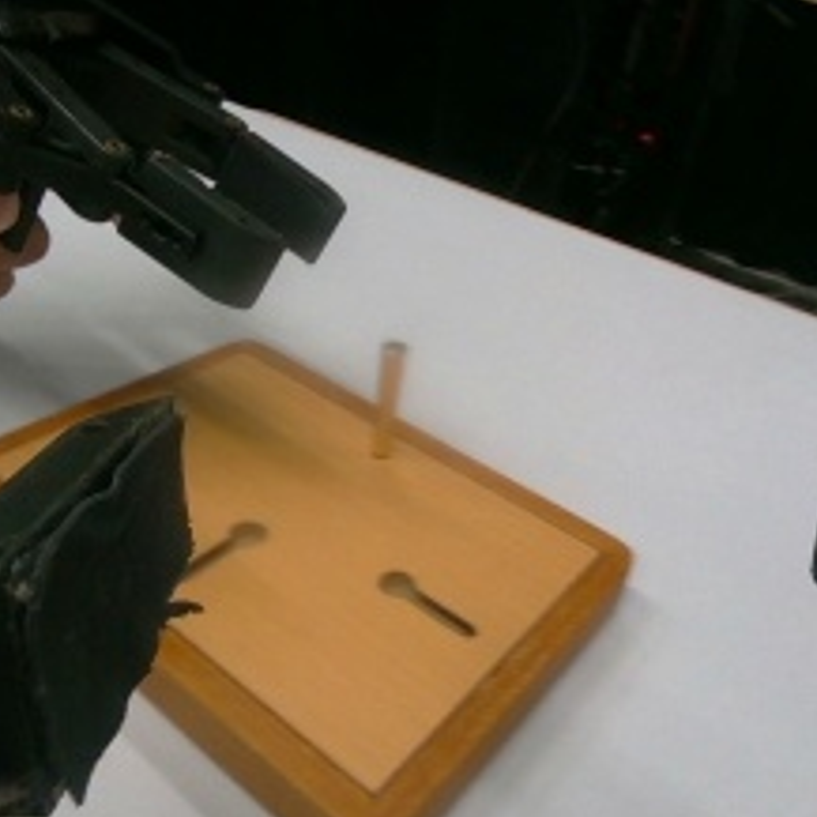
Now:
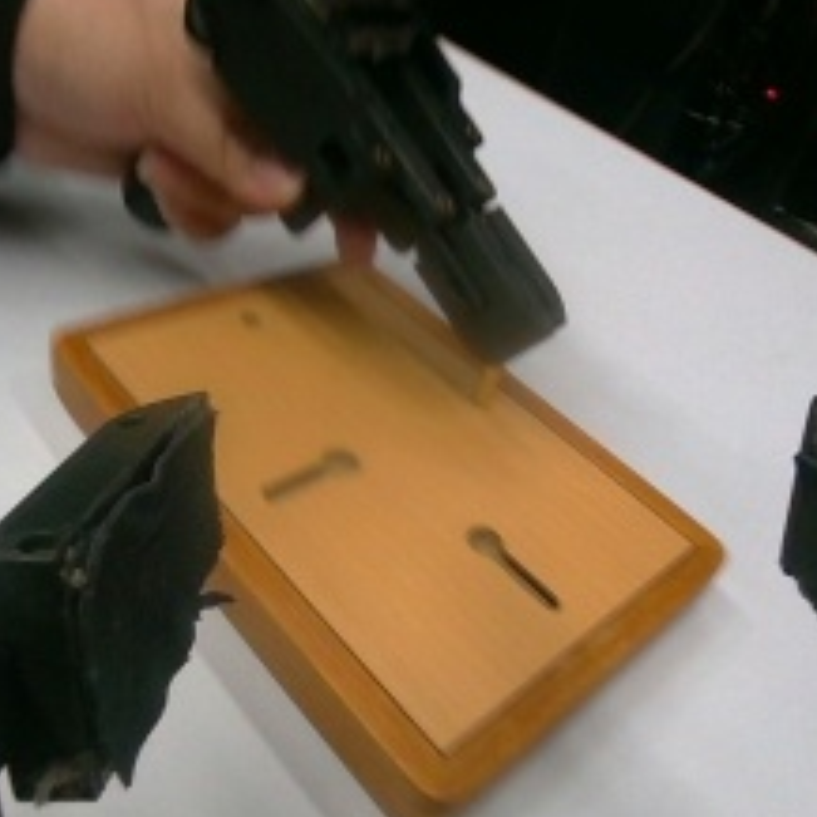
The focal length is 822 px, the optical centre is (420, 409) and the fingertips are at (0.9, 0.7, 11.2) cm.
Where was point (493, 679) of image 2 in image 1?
[416, 713]
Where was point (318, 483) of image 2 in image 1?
[226, 557]
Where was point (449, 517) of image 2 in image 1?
[359, 567]
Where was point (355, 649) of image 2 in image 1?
[276, 707]
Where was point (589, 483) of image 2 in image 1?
[493, 512]
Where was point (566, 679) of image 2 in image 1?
[489, 700]
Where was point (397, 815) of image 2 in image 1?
out of view
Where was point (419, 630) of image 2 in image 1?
[339, 679]
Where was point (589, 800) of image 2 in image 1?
[534, 815]
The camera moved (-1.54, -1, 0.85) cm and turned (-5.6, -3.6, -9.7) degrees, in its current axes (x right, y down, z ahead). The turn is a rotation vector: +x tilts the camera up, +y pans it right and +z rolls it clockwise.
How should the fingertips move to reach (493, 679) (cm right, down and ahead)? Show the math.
Same point in image 1: (416, 713)
Lens distortion: small
Corrected for the turn = (416, 713) rotated by (5.6, 3.6, 9.7) degrees = (424, 624)
Disparity in x = 424 - 493 = -69 px
Pixels from centre = 424 - 420 = 4 px
Depth = (focal length * move right - pixels from centre * move ahead) / disparity = (822 * (-1.54) - 4 * 0.85) / (-69) = (-1265.88 - 3.4) / (-69) = -1269.28 / (-69) = 18.4 cm
Right of the camera = (x - centre x) * depth / focal length = (493 - 420) * 18.4 / 822 = 1.6 cm
Down from the camera = (y - centre y) * depth / focal length = (679 - 409) * 18.4 / 822 = 6.0 cm
From the fingertips = (right, down, depth) - fingertips = (1.6, 6.0, 18.4) - (0.9, 0.7, 11.2) = (0.7, 5.3, 7.2) cm
Would closing now pinch that exact spot? no
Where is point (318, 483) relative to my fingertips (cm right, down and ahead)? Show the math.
Same point in image 1: (226, 557)
Lens distortion: small
Corrected for the turn = (226, 557) rotated by (5.6, 3.6, 9.7) degrees = (267, 445)
Disparity in x = 267 - 318 = -51 px
Pixels from centre = 267 - 420 = -153 px
Depth = (focal length * move right - pixels from centre * move ahead) / disparity = (822 * (-1.54) - (-153) * 0.85) / (-51) = (-1265.88 - (-130.05)) / (-51) = -1135.83 / (-51) = 22.3 cm
Right of the camera = (x - centre x) * depth / focal length = (318 - 420) * 22.3 / 822 = -2.8 cm
Down from the camera = (y - centre y) * depth / focal length = (483 - 409) * 22.3 / 822 = 2.0 cm
From the fingertips = (right, down, depth) - fingertips = (-2.8, 2.0, 22.3) - (0.9, 0.7, 11.2) = (-3.7, 1.3, 11.1) cm
Would closing now pinch that exact spot? no
